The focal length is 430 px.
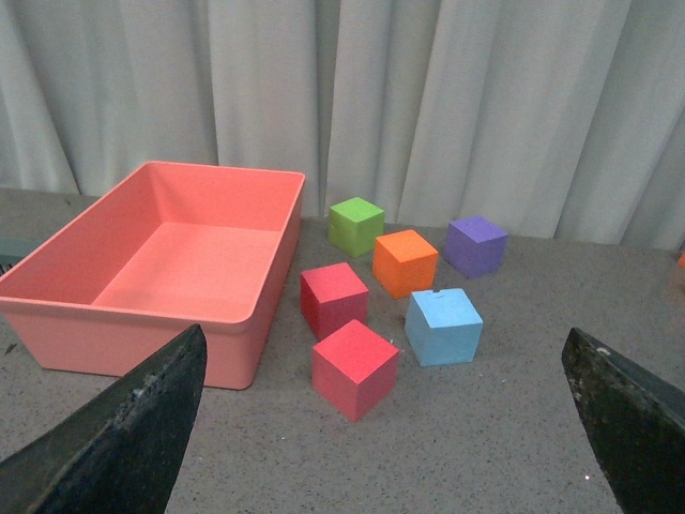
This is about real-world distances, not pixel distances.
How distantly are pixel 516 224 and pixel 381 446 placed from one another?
475 millimetres

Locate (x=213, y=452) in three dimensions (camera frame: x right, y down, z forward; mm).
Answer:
(-112, 165, 370)

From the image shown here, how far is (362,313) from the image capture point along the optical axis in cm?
49.0

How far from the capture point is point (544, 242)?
71.2 cm

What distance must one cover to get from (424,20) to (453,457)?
54.7 centimetres

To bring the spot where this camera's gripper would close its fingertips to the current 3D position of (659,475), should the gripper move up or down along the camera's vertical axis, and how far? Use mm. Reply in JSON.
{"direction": "down", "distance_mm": 18}

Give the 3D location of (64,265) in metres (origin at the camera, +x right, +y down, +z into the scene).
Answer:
(-0.306, 0.002, 0.468)

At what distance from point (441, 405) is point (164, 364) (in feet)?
1.269

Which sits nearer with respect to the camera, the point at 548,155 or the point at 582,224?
the point at 548,155

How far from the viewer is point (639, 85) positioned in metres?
0.592

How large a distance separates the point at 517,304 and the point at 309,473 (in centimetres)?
35.6

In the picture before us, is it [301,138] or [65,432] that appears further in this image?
[301,138]

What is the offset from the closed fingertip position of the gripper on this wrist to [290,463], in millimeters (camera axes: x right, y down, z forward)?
(-54, 153, 263)

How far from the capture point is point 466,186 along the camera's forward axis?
70.4cm

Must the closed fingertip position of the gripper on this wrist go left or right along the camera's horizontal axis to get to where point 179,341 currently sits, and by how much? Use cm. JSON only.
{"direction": "left", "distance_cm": 4.5}

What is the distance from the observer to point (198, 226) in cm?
68.8

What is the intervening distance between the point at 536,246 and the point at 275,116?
0.470 m

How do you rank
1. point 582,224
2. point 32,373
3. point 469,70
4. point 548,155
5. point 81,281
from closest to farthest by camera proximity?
point 32,373, point 81,281, point 469,70, point 548,155, point 582,224

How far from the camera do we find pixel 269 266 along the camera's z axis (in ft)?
1.423

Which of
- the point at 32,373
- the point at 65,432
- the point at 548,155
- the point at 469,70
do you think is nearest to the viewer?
the point at 65,432

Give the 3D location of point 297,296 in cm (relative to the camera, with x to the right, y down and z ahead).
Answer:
(-5.8, 4.3, 55.7)

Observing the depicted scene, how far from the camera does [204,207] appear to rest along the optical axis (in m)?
0.675

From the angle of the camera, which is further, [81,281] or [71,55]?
[71,55]

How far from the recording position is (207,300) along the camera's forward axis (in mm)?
540

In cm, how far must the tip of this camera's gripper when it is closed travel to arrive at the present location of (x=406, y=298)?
46.9

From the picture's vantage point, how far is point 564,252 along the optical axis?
692 millimetres

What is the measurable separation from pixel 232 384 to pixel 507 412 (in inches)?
10.78
